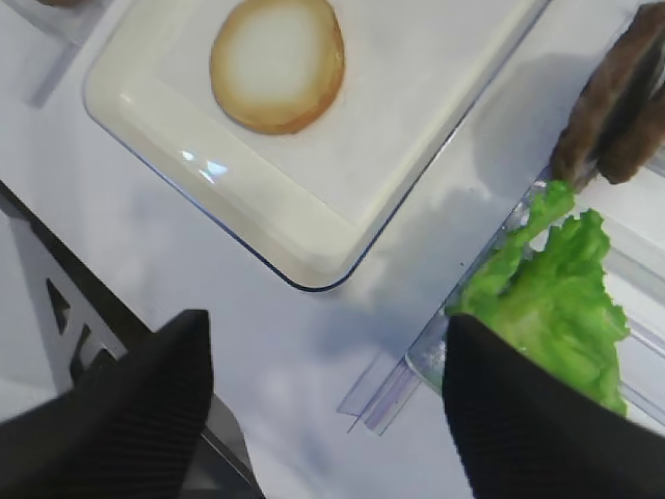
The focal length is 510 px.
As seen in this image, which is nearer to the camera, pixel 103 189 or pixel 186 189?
pixel 186 189

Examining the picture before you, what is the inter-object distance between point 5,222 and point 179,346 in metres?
0.440

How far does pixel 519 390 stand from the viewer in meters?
0.084

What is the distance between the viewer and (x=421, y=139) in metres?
0.307

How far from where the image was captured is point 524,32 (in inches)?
11.63

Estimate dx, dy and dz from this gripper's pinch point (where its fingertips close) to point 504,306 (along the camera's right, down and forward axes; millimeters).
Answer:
(79, 8, 114)

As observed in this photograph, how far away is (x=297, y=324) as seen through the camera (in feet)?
1.051

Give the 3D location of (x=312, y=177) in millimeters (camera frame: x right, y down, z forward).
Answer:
(-15, -37, 327)

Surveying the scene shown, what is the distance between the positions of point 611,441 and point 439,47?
281mm

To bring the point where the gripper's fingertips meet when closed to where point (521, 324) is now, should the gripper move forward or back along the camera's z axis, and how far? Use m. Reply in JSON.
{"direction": "forward", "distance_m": 0.097}

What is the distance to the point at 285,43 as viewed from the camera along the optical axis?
327 millimetres

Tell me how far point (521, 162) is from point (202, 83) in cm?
22.5

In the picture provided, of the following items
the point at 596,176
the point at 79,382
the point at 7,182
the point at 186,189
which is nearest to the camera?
the point at 596,176

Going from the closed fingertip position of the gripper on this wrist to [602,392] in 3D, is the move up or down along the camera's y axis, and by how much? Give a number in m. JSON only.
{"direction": "down", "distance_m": 0.032}

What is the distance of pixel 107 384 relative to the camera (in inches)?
3.26

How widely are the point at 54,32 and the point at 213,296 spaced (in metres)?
0.270

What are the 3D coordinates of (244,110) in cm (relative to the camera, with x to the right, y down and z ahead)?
(-5.9, -8.0, 33.1)

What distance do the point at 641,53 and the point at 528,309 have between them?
10.7 cm

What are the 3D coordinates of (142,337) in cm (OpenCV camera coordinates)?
(-13.8, 7.4, 36.6)

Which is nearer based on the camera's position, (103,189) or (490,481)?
(490,481)

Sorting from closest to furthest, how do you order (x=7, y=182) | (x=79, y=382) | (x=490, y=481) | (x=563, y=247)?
(x=490, y=481) < (x=563, y=247) < (x=7, y=182) < (x=79, y=382)

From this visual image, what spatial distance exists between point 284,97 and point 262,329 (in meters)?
0.149

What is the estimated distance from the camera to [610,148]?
21.3 cm

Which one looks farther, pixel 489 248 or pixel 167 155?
pixel 167 155

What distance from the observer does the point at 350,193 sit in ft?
1.042

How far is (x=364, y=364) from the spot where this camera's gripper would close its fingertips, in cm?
18.9

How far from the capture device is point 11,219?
1.482 ft
